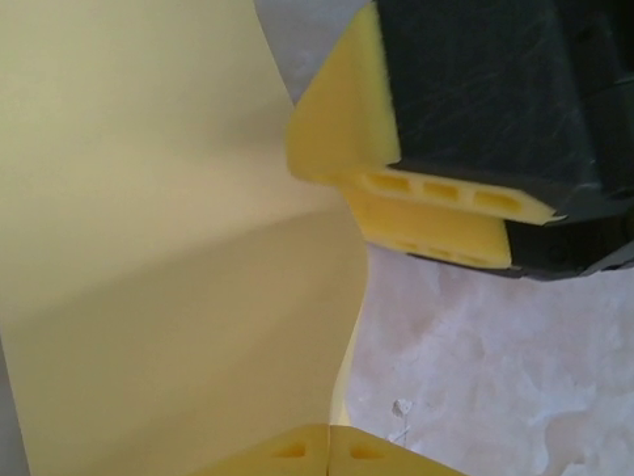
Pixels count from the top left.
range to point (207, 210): 15.8 centimeters
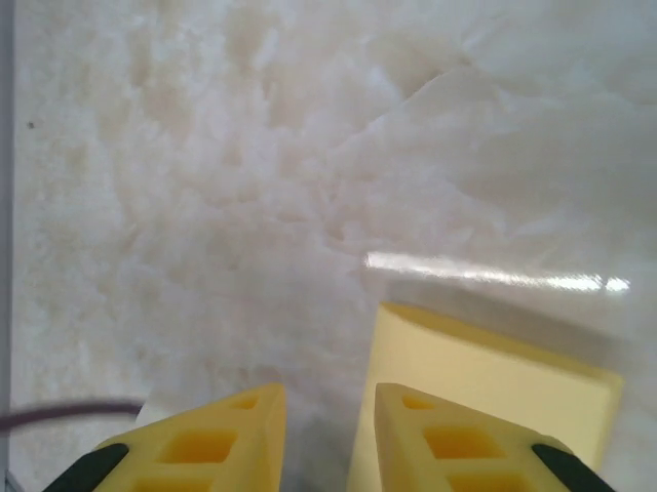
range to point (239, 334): 25.9 centimeters
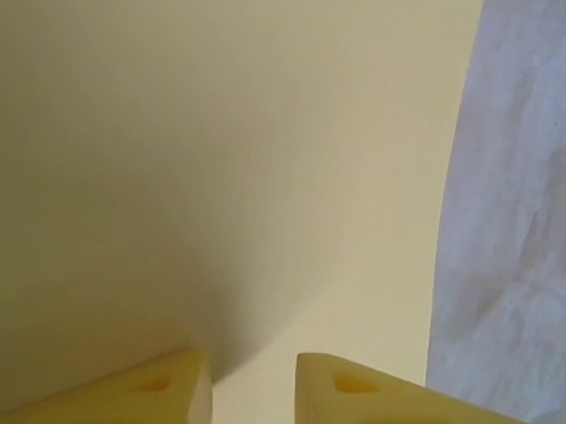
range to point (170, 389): 7.9 centimeters
